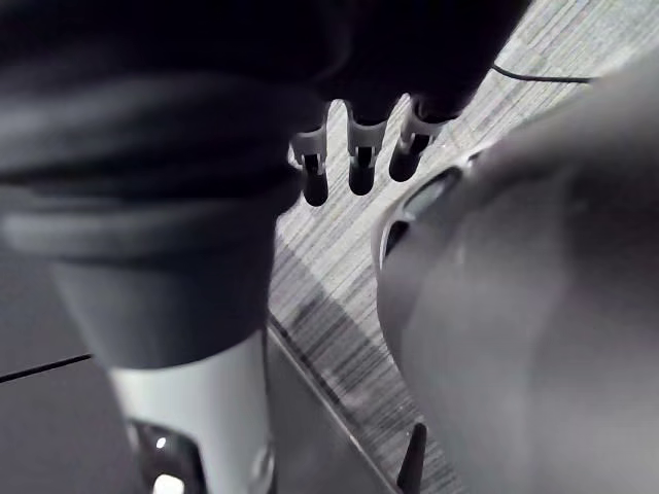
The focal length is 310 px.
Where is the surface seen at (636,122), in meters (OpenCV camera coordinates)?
(0.114, -0.048, 0.108)

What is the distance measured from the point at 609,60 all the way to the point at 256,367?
681mm

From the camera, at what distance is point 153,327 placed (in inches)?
2.10

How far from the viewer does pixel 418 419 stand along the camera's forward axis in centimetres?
59.9

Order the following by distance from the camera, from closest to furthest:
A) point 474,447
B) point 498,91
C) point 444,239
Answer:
point 474,447, point 444,239, point 498,91

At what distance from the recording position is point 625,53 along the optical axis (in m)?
0.447

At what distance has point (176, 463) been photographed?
0.223 ft

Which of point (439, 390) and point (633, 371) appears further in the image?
point (439, 390)

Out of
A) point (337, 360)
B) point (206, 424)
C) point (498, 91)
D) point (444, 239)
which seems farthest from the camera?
point (337, 360)

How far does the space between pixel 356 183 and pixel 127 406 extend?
0.526 feet

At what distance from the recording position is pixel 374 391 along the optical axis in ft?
2.083

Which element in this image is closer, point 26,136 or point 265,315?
point 26,136

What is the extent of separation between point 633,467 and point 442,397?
56mm

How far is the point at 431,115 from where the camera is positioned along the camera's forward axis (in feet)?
0.370

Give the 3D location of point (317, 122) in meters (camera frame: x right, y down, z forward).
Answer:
(0.000, -0.029, 0.068)

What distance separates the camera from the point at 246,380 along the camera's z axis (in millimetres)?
67

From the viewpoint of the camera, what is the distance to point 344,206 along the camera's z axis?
0.648 m

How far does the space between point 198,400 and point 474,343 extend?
0.288ft

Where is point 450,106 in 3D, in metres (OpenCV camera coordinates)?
(0.042, -0.049, 0.099)

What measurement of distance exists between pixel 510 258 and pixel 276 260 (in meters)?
0.638

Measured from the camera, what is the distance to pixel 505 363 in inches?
3.69

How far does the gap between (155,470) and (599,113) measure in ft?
0.626

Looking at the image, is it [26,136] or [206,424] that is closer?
[26,136]
